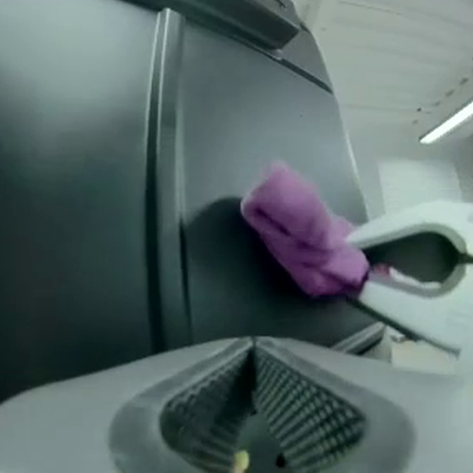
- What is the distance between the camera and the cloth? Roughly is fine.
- It's roughly 15 cm from the lens.
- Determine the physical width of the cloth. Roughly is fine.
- Somewhere near 5 cm.
